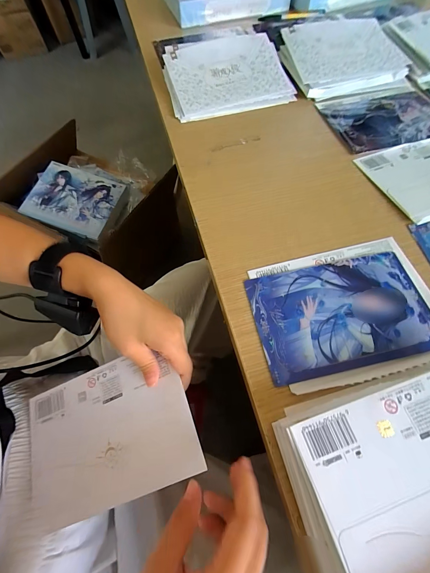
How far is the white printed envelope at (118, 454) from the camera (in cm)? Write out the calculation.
Endpoints: (31, 468), (189, 405)
Actual size ≈ 16.9 cm
Size in the image = √((189 − 31)² + (468 − 405)²) = 170 px
Focal length ≈ 260 px
Distance = focal length × actual size ÷ size in the image = 260 × 16.9 ÷ 170 = 25.8 cm
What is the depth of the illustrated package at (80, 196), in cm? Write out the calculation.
Endpoints: (33, 186), (119, 216)
Actual size ≈ 26.4 cm
Size in the image = √((119 − 33)² + (216 − 186)²) = 91 px
Distance = focal length × actual size ÷ size in the image = 260 × 26.4 ÷ 91 = 75.4 cm
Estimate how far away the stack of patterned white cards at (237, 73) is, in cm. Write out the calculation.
Endpoints: (167, 88), (282, 66)
Actual size ≈ 18.7 cm
Size in the image = √((282 − 167)² + (88 − 66)²) = 117 px
Distance = focal length × actual size ÷ size in the image = 260 × 18.7 ÷ 117 = 41.6 cm
